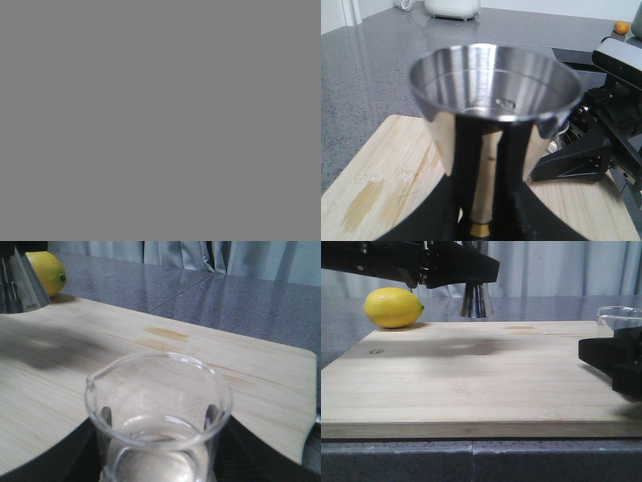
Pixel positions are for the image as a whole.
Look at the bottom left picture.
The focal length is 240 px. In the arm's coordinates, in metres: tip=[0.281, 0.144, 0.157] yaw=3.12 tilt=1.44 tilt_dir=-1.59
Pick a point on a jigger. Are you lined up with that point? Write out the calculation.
Jigger: at (18, 286)
Going straight down, the gripper lands at: (163, 423)
Error right in the picture ≈ -0.097 m
Error up in the picture ≈ 0.085 m
Picture right, in the arm's axes = (cos(yaw), sin(yaw)) = (cos(3.12), sin(3.12)) = (-1.000, 0.022)
Picture up, in the arm's axes = (-sin(yaw), cos(yaw)) = (-0.022, -1.000)
Move = error right * picture right + error up * picture up = -0.097 * (-1.000, 0.022) + 0.085 * (-0.022, -1.000) = (0.095, -0.087) m
New position = tip + move = (0.281, 0.144) + (0.095, -0.087) = (0.376, 0.057) m
Distance to move = sqrt(0.095^2 + (-0.087)^2) = 0.129 m
Lined up (within 0.02 m)? 0.129 >= 0.02, so no
